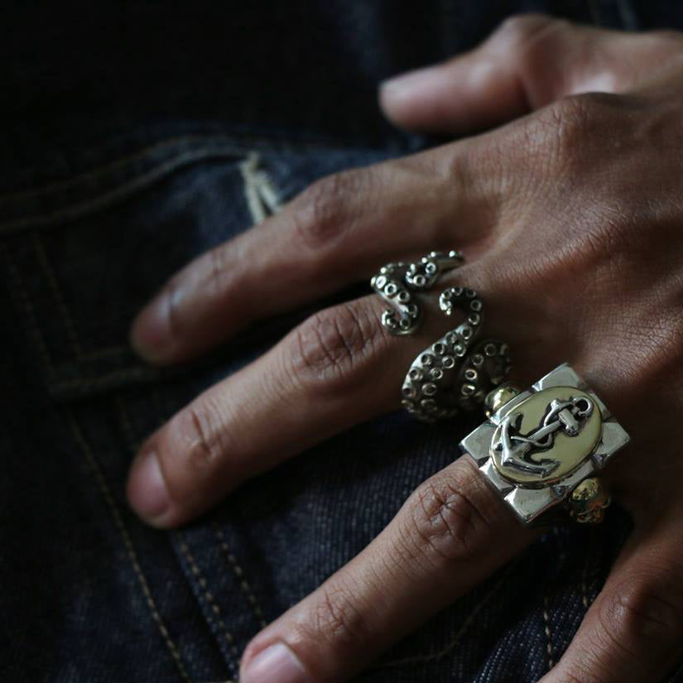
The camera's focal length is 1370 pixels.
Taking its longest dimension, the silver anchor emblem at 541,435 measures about 2.0 centimetres.
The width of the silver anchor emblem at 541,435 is 1.2 centimetres.
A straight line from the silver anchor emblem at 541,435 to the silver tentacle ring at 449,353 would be 2.5 centimetres long.
